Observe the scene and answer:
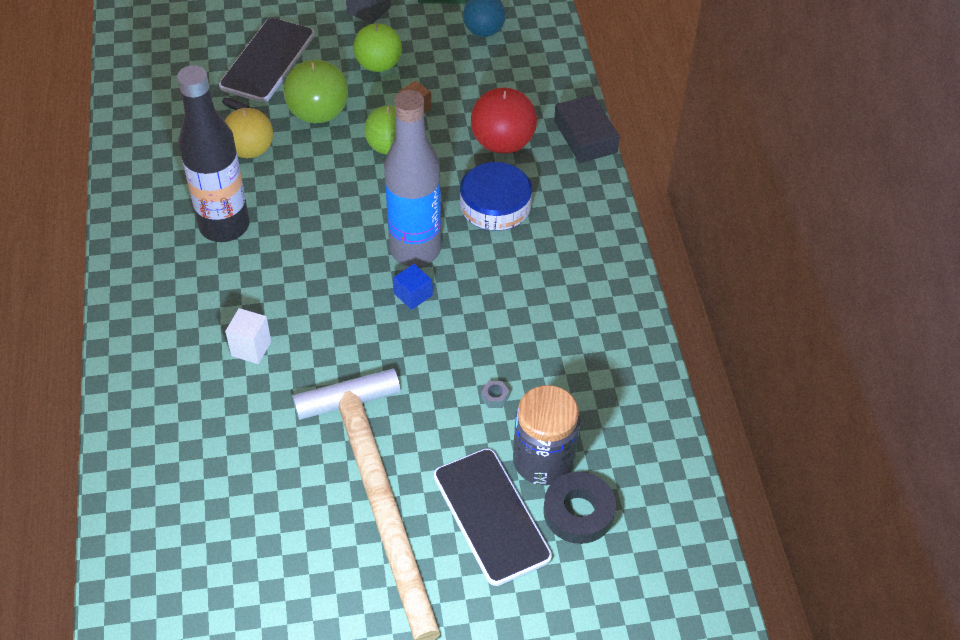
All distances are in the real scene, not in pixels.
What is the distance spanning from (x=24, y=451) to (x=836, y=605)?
4.698 ft

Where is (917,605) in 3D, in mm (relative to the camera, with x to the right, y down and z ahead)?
(579, 378, 1736)

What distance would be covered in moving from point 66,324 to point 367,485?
1.42 m

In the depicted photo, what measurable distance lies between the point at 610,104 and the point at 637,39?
23.2cm

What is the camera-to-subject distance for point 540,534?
4.237 ft

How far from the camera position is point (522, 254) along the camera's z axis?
151.9 centimetres

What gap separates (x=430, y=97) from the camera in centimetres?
164.5

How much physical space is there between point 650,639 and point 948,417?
1.847 feet

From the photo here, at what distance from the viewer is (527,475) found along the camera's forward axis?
4.338 ft

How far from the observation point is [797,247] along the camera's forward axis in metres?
2.03

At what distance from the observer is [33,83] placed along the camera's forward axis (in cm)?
294.9

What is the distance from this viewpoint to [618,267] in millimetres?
1509

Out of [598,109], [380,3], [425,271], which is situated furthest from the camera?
[380,3]

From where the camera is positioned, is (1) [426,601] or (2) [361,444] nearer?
(1) [426,601]

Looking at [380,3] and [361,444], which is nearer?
[361,444]

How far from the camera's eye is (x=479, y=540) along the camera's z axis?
128.6 cm

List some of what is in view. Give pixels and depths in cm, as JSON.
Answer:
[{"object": "nut", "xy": [495, 388], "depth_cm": 139.8}, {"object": "ball", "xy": [484, 17], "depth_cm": 170.3}]

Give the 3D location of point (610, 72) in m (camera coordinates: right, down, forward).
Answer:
(0.298, -0.565, 2.995)
